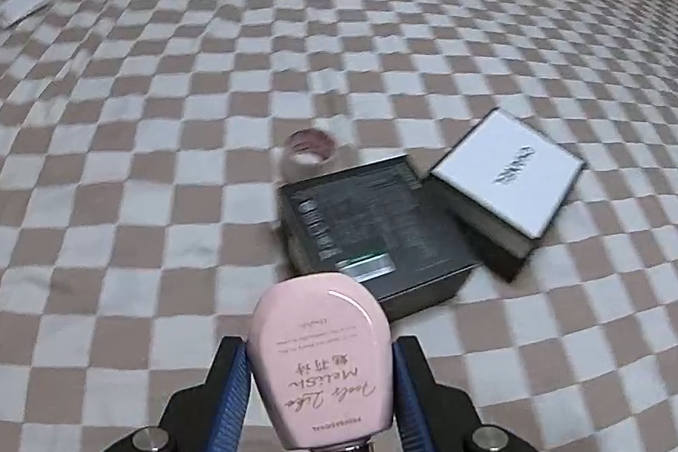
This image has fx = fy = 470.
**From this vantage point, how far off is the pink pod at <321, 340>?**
Its depth is about 4.2 in.

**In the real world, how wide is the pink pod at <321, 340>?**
1.3 in

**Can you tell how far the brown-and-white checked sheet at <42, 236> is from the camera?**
Somewhere near 12.0 in.

